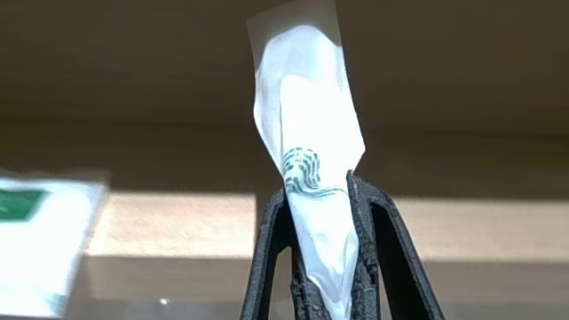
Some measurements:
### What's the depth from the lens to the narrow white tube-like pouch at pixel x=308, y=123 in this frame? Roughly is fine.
13 centimeters

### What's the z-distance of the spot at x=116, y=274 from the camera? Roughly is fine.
23 centimeters

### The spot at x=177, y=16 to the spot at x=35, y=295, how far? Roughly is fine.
21 centimeters

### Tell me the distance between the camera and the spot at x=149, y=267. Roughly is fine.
23 centimeters

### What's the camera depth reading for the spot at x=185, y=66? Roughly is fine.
37 centimeters

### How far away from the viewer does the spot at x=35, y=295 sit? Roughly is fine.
19 centimeters

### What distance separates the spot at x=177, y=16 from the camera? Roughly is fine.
36 centimeters

